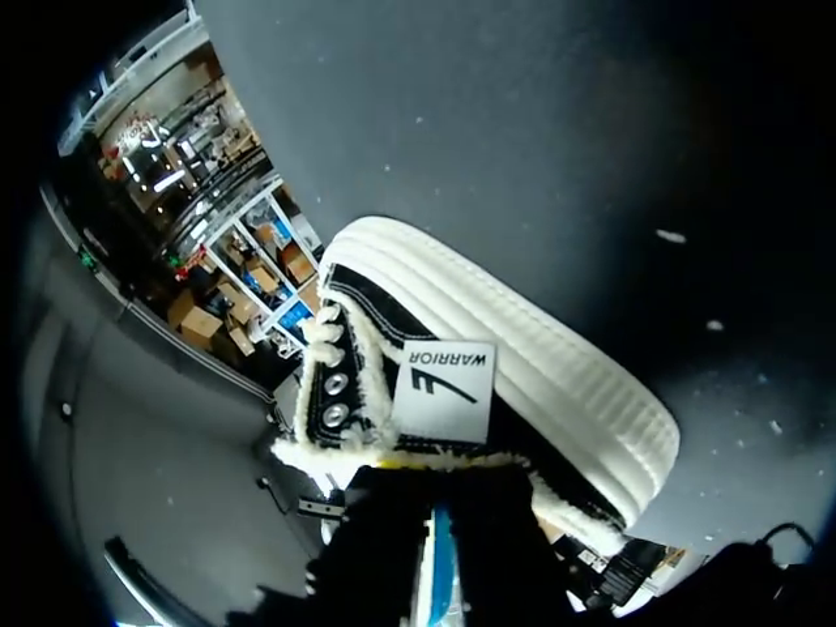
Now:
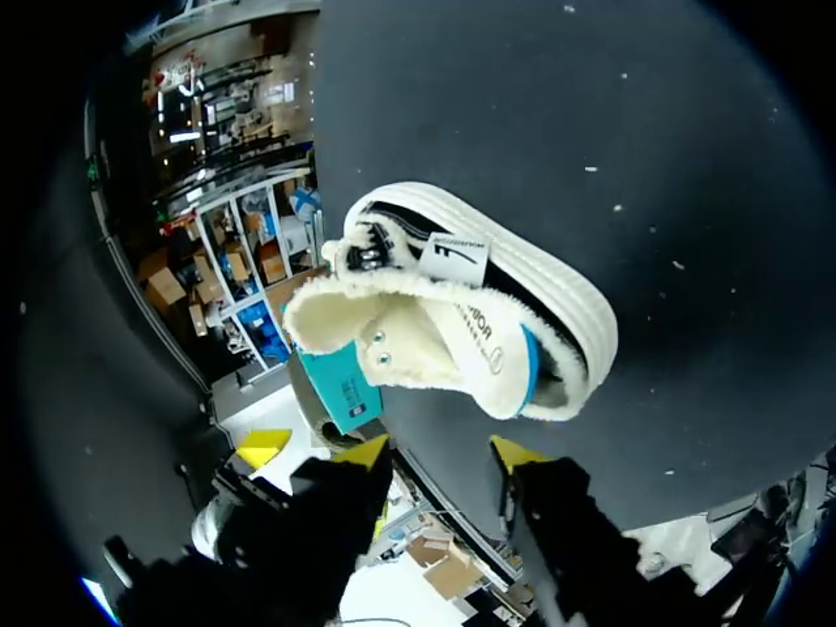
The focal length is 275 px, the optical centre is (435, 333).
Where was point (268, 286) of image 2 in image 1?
[300, 287]
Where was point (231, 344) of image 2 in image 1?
[281, 350]
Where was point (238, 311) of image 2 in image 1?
[278, 319]
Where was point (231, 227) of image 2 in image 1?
[245, 246]
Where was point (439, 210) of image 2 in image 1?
[412, 283]
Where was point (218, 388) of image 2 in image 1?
[280, 394]
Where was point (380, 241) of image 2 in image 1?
[349, 346]
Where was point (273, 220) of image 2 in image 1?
[284, 223]
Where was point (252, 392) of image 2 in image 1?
hidden
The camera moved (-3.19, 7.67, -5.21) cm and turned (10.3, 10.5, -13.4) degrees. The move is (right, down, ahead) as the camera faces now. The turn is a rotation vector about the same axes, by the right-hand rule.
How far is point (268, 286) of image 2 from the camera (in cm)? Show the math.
In image 1: (300, 287)
Lens distortion: too large to triangulate
Depth ≈ 259.4 cm
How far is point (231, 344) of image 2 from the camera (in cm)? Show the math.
In image 1: (281, 350)
Lens distortion: too large to triangulate
Depth ≈ 289.4 cm
